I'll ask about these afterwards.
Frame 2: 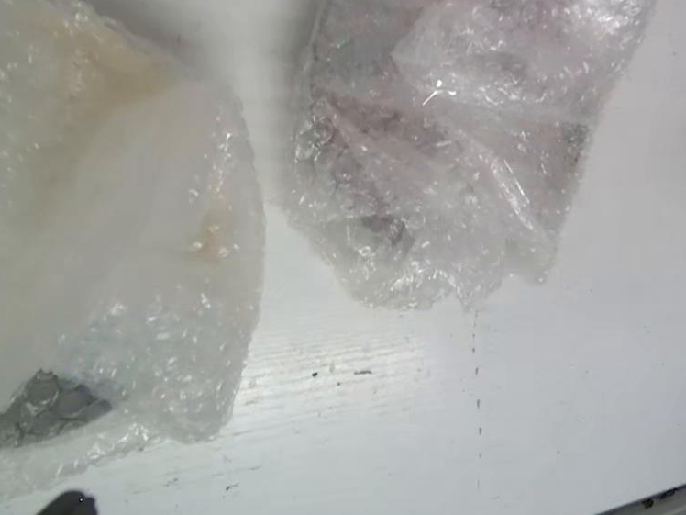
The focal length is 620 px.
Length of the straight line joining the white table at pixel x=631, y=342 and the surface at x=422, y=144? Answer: around 22 cm
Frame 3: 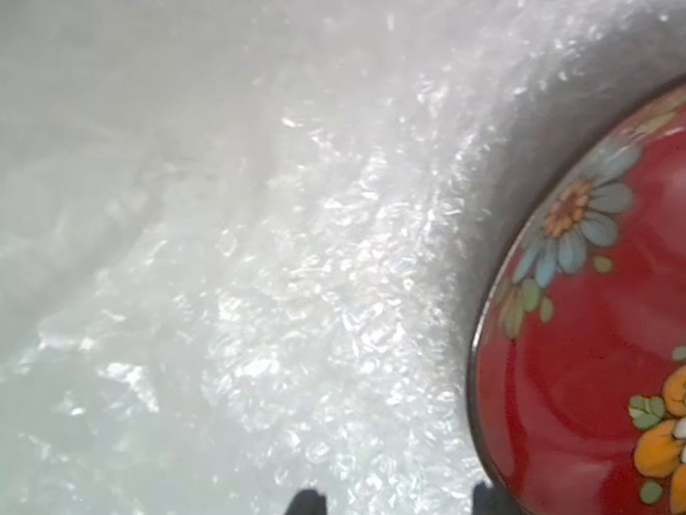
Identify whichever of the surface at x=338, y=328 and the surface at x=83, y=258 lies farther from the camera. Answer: the surface at x=338, y=328
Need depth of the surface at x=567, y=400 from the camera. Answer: around 20 cm
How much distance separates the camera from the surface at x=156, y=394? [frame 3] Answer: around 17 cm
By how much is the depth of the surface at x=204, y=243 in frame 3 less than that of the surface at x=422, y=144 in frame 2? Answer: 11 cm
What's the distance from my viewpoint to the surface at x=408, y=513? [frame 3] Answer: around 22 cm
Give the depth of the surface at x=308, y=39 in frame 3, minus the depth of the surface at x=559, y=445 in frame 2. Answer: -24 cm
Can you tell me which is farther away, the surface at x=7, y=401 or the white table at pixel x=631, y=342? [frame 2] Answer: the white table at pixel x=631, y=342
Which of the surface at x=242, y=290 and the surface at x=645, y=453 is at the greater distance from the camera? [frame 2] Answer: the surface at x=645, y=453
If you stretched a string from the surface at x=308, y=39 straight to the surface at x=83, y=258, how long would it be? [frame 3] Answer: around 7 cm
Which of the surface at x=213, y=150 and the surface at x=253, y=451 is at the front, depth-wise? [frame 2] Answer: the surface at x=213, y=150
